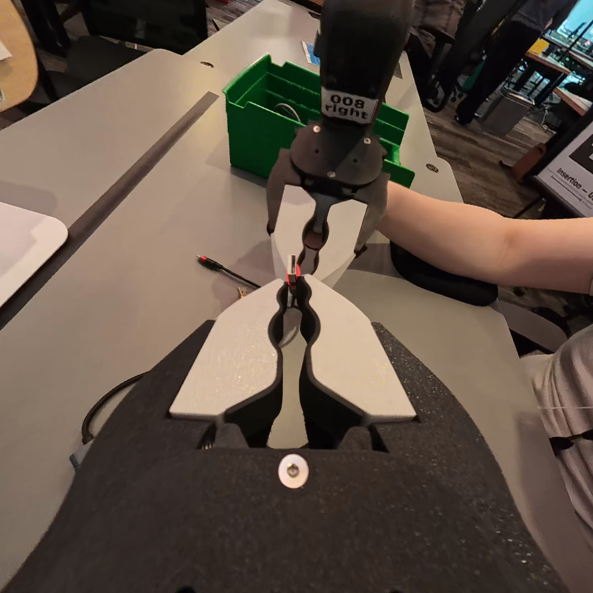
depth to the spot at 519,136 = 141.5 inches
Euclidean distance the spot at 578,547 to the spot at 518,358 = 7.8 inches
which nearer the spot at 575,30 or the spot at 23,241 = The spot at 23,241
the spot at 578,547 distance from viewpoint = 9.5 inches
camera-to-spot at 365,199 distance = 7.4 inches
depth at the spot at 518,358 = 14.0 inches
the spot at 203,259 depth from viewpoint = 11.5 inches
